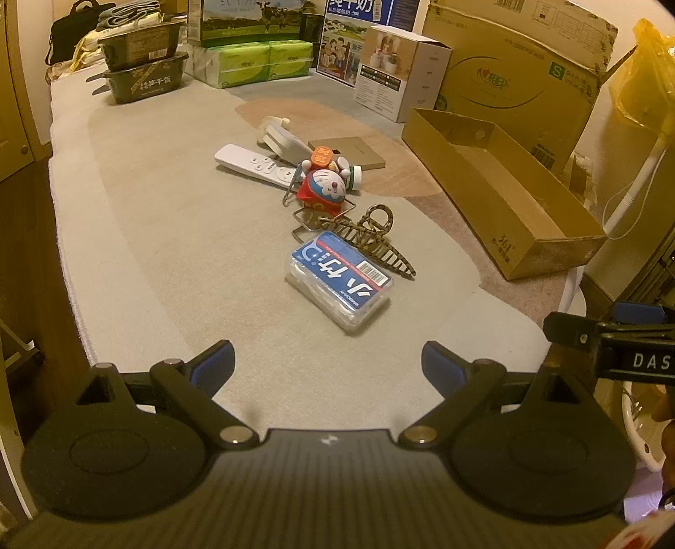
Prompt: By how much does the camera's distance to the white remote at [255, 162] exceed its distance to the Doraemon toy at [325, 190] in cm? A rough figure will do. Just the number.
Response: 8

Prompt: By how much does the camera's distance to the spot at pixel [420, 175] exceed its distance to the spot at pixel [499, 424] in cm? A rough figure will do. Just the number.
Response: 39

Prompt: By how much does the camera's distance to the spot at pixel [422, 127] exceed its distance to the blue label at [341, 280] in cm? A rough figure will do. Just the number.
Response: 20

